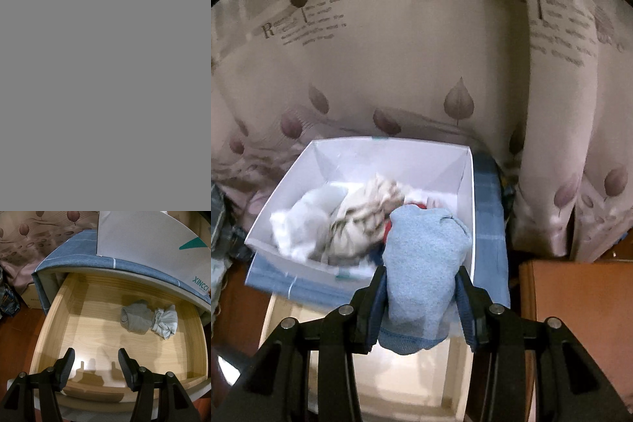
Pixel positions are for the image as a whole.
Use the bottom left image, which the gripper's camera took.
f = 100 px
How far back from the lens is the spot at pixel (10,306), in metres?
0.472m
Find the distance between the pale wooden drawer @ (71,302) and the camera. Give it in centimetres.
24.5cm
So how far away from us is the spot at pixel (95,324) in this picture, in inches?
9.1in
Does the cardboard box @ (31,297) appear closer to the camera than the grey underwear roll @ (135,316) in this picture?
no
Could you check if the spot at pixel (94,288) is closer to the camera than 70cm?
yes
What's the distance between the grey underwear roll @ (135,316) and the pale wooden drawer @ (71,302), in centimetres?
15.9cm
